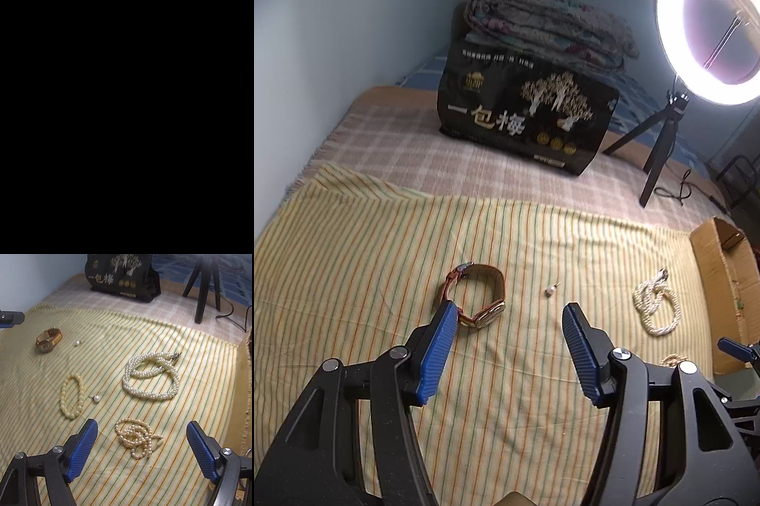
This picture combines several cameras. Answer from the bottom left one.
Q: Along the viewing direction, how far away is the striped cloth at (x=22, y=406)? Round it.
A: 20 centimetres
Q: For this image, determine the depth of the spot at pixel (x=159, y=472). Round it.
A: 14 centimetres
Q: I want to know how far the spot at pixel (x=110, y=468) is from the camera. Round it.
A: 15 centimetres
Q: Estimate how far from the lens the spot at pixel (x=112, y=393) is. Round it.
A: 20 centimetres
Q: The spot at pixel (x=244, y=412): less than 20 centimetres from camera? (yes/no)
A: yes
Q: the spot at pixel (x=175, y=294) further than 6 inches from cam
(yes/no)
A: yes
